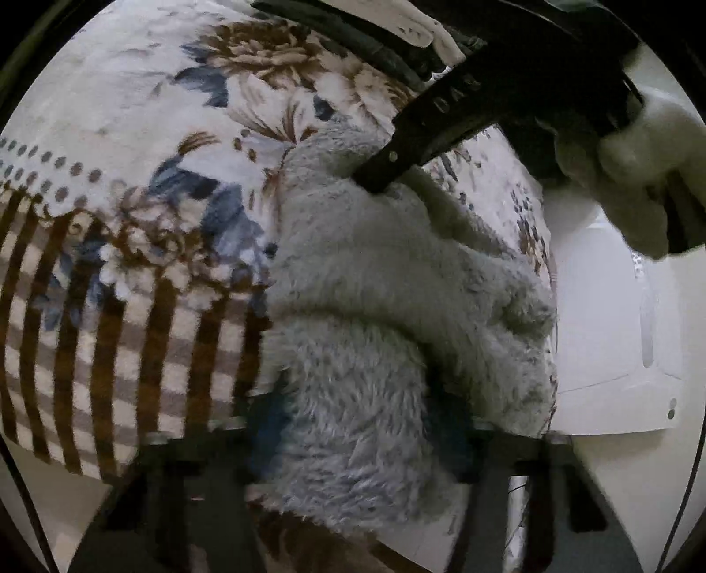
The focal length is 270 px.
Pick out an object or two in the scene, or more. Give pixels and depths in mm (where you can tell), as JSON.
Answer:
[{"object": "fluffy grey pants", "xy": [374, 309], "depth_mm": 107}, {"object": "white panel", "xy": [617, 331]}, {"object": "floral blanket", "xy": [146, 110]}]

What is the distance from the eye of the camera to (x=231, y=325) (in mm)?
140

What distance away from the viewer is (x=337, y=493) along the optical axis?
7.9cm

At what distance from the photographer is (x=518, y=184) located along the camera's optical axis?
0.537 m

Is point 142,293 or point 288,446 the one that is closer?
point 288,446

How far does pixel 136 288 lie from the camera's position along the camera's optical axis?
0.359 ft

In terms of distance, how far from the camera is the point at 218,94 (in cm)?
14.5

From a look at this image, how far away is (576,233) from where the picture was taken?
66.4cm

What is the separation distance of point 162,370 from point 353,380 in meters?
0.103

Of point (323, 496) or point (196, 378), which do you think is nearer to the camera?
point (323, 496)

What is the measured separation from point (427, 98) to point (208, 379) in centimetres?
19.8

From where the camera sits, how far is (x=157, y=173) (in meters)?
0.119

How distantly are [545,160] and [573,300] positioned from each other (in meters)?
0.459

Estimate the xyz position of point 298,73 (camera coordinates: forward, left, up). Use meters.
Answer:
(0.196, 0.057, 0.227)

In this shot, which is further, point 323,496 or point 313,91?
point 313,91

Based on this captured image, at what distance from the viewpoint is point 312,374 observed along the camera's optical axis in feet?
0.318

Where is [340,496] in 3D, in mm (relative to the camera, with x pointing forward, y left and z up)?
(79, 5, -72)

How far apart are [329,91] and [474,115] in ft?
0.590
